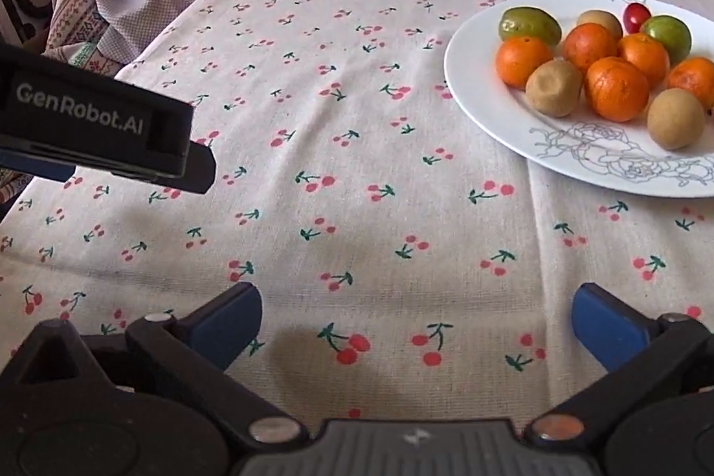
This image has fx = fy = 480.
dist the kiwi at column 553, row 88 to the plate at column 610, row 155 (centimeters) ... 4.1
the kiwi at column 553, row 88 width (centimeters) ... 2.5
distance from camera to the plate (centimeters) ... 19.5
